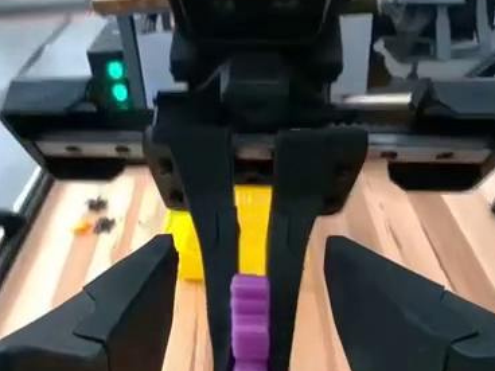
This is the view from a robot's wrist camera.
The trinket at pixel (248, 321) is located 0.9 in from the end effector's fingertips.
